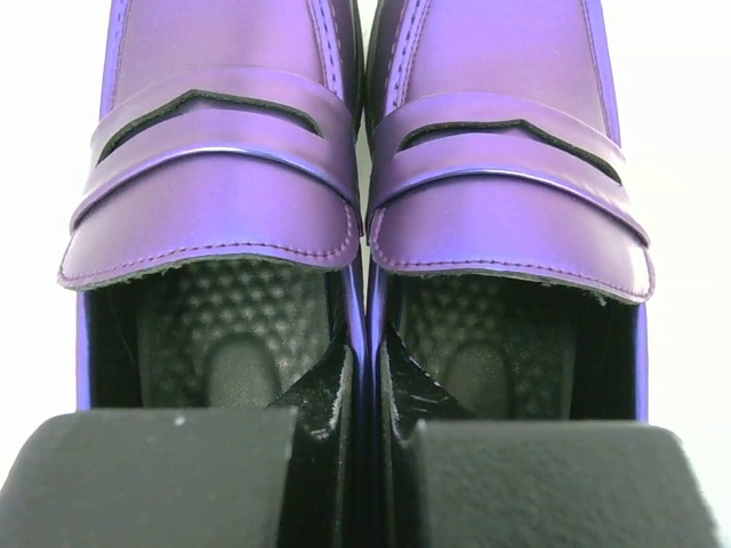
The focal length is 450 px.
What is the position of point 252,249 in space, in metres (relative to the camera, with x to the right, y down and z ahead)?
(-0.025, -0.005, 0.093)

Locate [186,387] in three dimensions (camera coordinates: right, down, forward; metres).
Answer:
(-0.062, 0.038, 0.150)

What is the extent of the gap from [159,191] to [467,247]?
6.9 cm

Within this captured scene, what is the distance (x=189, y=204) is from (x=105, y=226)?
22mm

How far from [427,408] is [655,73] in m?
0.236

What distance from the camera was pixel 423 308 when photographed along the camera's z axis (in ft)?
0.537

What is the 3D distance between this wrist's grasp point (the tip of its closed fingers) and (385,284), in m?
0.032

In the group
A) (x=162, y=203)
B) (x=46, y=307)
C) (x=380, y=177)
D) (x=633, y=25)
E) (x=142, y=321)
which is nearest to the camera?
(x=162, y=203)

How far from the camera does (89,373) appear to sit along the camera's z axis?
12.1cm

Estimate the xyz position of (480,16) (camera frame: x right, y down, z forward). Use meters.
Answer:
(0.033, -0.078, 0.134)

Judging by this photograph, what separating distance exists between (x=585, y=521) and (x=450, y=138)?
3.85 inches

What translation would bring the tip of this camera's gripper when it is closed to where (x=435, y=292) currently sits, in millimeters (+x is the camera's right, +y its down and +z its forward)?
(25, -12, 16)

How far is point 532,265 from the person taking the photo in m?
0.098

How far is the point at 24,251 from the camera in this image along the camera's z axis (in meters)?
0.239

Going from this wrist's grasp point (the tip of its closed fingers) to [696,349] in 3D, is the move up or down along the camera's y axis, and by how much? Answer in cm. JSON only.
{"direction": "down", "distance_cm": 2.5}

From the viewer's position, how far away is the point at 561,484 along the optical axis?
0.102 ft

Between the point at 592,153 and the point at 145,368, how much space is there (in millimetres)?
151

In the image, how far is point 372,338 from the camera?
4.83 inches

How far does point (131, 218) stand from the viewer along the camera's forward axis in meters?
0.098

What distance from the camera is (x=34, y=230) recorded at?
23.7 cm

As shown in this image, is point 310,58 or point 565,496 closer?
point 565,496

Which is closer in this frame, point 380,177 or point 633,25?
point 380,177

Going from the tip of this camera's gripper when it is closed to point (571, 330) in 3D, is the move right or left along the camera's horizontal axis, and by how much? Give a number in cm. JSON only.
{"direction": "right", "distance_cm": 7.2}

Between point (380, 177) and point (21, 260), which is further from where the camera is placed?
point (21, 260)

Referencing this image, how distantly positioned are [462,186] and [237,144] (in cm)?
5.3

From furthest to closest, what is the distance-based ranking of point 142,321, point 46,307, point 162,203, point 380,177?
1. point 46,307
2. point 142,321
3. point 380,177
4. point 162,203

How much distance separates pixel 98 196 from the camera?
0.104 meters
